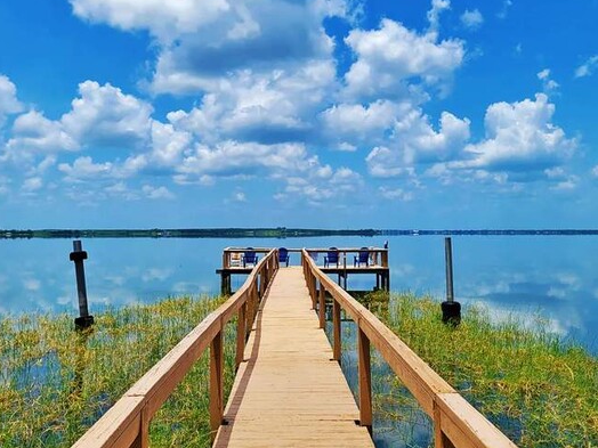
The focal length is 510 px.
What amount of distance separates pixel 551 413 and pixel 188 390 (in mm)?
4604

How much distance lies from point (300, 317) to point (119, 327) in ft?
17.6

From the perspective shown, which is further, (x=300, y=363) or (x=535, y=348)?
(x=535, y=348)

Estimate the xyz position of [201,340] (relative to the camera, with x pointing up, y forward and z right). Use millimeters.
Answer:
(-850, 3734, -712)

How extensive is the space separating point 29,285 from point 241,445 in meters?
33.8

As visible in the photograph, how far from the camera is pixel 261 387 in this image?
5.85m

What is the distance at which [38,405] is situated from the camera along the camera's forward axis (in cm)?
678

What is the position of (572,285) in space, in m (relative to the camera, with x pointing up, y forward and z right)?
(-4.09, 34.47, 18.05)

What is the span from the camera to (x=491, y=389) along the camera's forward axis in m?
7.60

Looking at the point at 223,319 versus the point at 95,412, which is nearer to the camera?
the point at 223,319

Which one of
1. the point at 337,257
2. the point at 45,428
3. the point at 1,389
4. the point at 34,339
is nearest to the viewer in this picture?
the point at 45,428

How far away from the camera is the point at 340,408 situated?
16.7 ft

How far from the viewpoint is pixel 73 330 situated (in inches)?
517

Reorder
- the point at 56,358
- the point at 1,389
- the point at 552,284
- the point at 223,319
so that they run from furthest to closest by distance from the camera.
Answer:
1. the point at 552,284
2. the point at 56,358
3. the point at 1,389
4. the point at 223,319

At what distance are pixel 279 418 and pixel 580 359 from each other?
6.87 meters

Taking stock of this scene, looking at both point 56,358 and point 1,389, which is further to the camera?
point 56,358

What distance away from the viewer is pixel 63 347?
10.7m

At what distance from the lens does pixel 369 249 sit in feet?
71.7

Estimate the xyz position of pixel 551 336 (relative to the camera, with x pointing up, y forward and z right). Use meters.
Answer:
(-2.54, 11.69, 5.66)

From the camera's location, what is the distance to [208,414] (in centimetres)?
607

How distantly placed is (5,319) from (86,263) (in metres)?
57.2

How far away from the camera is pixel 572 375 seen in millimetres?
7896

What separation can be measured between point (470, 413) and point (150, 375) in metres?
1.63
